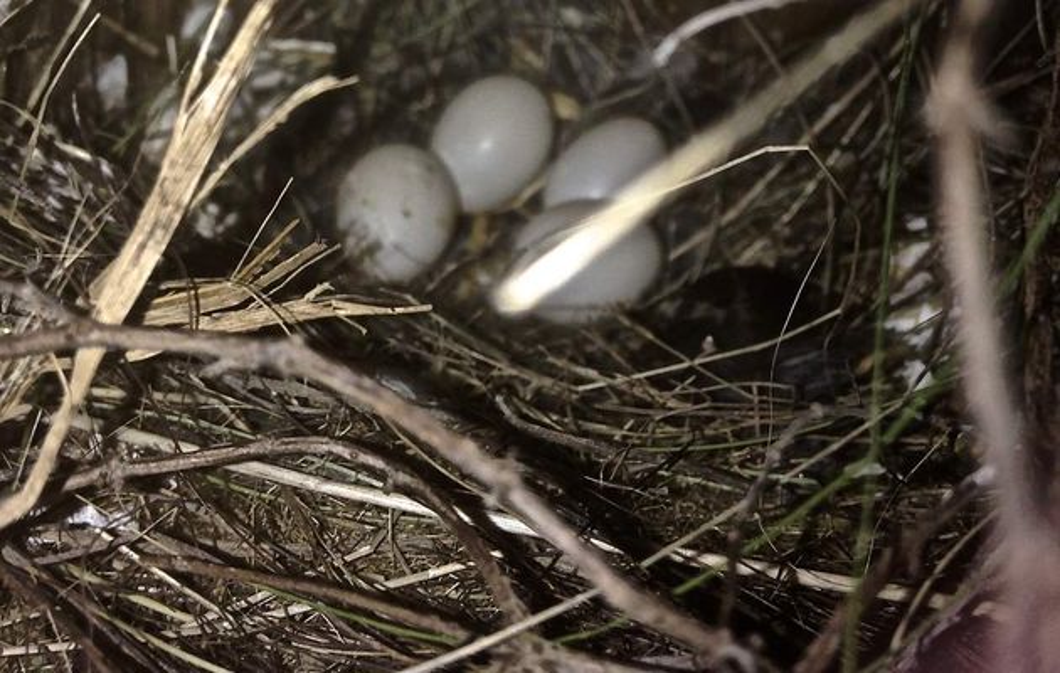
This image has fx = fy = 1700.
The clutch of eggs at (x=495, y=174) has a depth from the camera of 24.7 cm.
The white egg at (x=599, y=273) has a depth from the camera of 23.7 cm.
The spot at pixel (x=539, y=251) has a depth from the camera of 23.7 cm.
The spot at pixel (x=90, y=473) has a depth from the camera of 19.3 cm.
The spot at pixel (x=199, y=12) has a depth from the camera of 24.3 cm.
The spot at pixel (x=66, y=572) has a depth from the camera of 19.7 cm.
